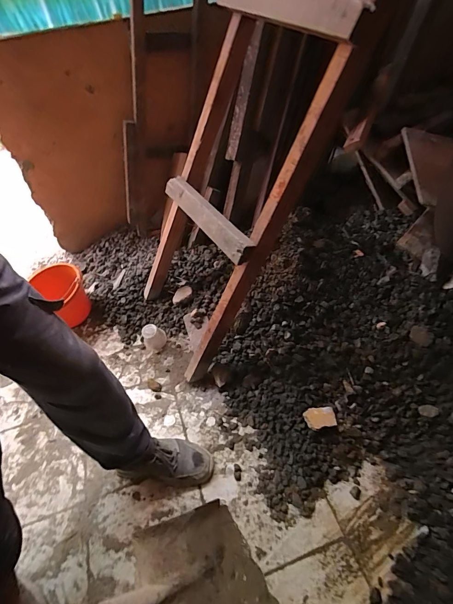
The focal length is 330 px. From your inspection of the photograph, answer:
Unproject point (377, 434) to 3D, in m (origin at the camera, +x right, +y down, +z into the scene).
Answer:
(0.408, 0.358, 0.878)

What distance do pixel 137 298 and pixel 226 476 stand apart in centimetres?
71.5

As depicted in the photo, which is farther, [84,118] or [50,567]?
[84,118]

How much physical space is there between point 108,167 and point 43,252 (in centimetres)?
53.9

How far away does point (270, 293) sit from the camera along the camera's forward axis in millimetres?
1049

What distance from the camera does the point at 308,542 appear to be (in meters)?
0.757

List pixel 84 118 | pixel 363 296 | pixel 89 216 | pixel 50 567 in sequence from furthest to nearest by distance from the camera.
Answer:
pixel 89 216, pixel 84 118, pixel 363 296, pixel 50 567

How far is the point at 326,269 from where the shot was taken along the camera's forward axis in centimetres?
104.9

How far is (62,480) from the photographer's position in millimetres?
904

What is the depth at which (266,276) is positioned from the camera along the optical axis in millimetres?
1075

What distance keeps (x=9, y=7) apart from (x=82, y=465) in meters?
1.394

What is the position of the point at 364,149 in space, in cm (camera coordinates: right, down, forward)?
(44.1, -48.6, 103.8)

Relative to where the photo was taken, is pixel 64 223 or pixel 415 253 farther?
pixel 64 223

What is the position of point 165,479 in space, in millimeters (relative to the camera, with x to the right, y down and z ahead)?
(-167, 484, 886)

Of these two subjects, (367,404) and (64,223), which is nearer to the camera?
(367,404)

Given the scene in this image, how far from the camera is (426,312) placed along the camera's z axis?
3.003 ft

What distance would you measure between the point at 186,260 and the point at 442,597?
1174 mm

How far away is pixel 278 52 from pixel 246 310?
2.411 feet

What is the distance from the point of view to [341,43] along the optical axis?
0.549 metres

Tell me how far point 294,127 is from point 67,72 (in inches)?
31.26

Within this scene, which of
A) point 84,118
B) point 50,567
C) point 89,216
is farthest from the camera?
point 89,216

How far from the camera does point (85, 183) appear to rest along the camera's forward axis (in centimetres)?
135.0

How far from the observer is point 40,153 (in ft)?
4.153
